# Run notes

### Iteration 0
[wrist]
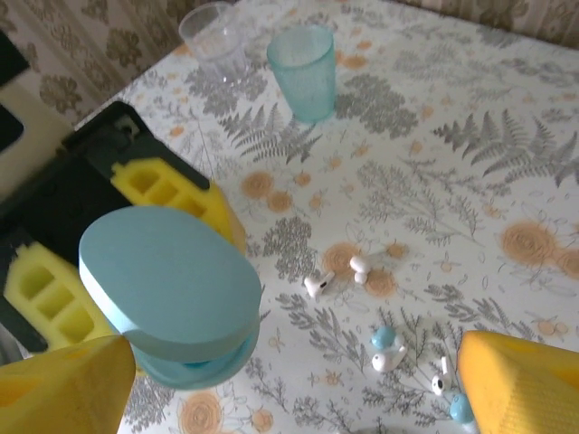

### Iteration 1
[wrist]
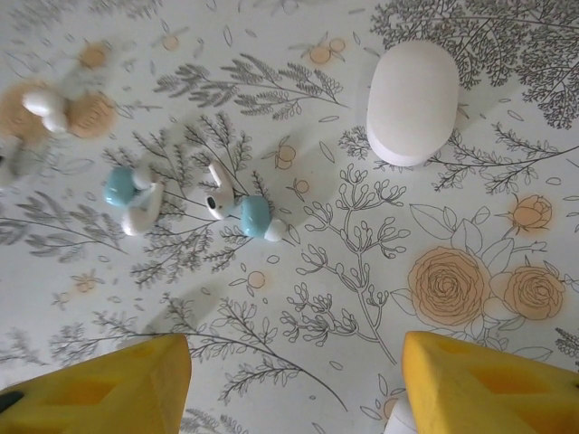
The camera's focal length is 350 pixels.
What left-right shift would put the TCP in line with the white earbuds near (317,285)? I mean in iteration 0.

0.024 m right

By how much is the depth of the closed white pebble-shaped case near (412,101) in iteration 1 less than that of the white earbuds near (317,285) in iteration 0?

0.175 m

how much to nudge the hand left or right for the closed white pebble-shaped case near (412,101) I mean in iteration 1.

0.055 m right

